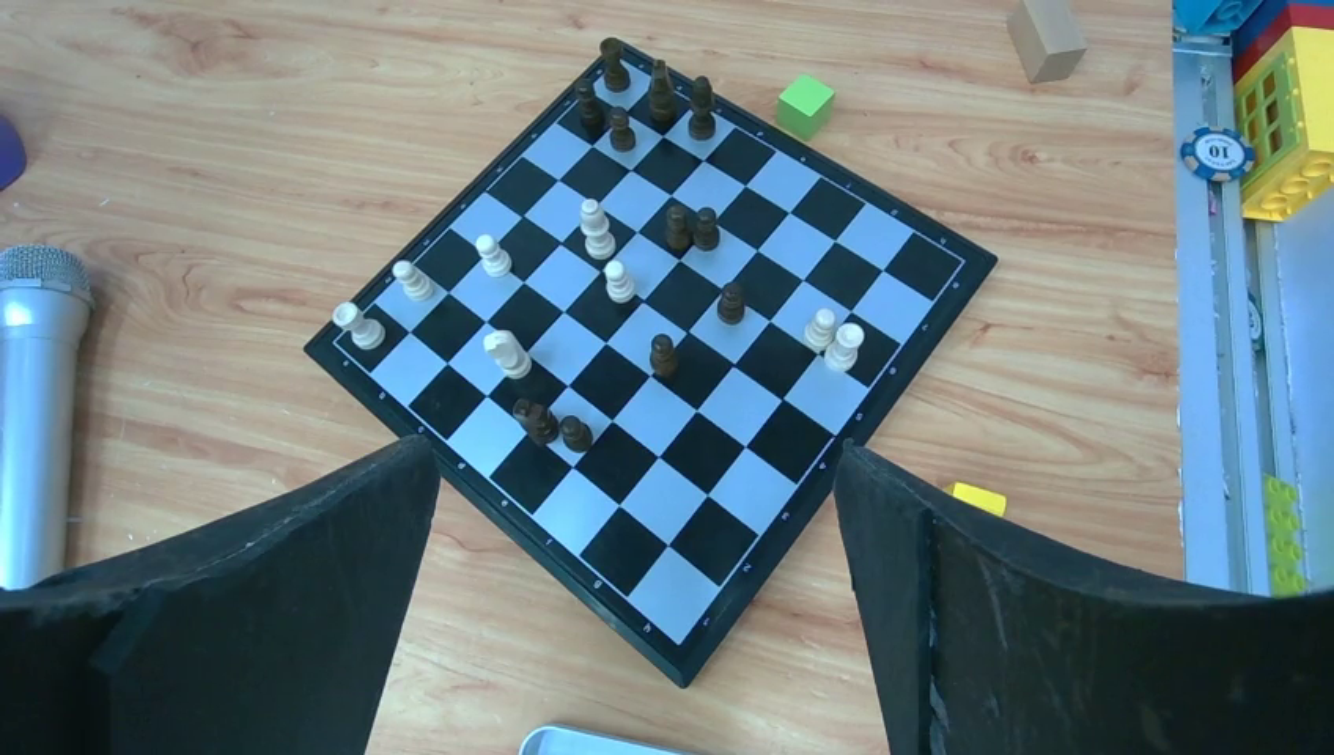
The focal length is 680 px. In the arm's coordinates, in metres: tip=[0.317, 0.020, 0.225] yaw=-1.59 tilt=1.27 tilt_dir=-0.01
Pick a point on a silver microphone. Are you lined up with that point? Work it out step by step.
Silver microphone: at (43, 276)
Going straight down, the gripper lands at: (674, 563)
Gap right in the picture: about -0.364 m
Gap up in the picture: about 0.163 m
Picture right, in the arm's axes = (cos(yaw), sin(yaw)) = (cos(-1.59), sin(-1.59)) = (-0.019, -1.000)
Picture up, in the arm's axes = (-sin(yaw), cos(yaw)) = (1.000, -0.019)
Move = gap right * picture right + gap up * picture up = -0.364 * (-0.019, -1.000) + 0.163 * (1.000, -0.019) = (0.170, 0.361) m
Target = tip + move = (0.317, 0.020) + (0.170, 0.361) = (0.487, 0.381) m
Length of the move = sqrt(0.170^2 + 0.361^2) = 0.399 m
Lined up (within 0.02 m)? 0.399 >= 0.02, so no
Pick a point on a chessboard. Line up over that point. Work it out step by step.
Chessboard: at (659, 518)
Going straight down, the gripper lands at: (674, 563)
Gap right in the picture: about -0.007 m
Gap up in the picture: about 0.022 m
Picture right, in the arm's axes = (cos(yaw), sin(yaw)) = (cos(-1.59), sin(-1.59)) = (-0.019, -1.000)
Picture up, in the arm's axes = (-sin(yaw), cos(yaw)) = (1.000, -0.019)
Move = gap right * picture right + gap up * picture up = -0.007 * (-0.019, -1.000) + 0.022 * (1.000, -0.019) = (0.022, 0.007) m
Target = tip + move = (0.317, 0.020) + (0.022, 0.007) = (0.339, 0.027) m
Length of the move = sqrt(0.022^2 + 0.007^2) = 0.023 m
Lined up already (within 0.02 m)? 0.023 >= 0.02, so no
